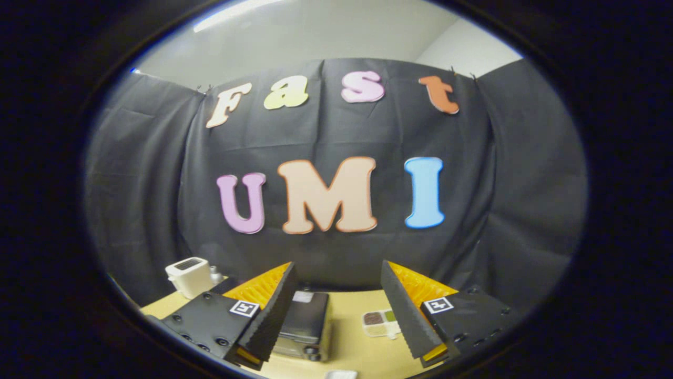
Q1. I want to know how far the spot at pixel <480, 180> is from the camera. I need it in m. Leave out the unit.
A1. 0.639

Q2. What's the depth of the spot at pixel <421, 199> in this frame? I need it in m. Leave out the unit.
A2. 0.650

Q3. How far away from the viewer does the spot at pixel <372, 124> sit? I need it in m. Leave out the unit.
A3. 0.653

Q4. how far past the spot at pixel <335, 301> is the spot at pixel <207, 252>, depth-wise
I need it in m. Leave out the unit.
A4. 0.130

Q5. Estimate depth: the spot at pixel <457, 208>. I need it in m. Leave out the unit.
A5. 0.638

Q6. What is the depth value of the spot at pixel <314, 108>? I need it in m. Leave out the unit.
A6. 0.660

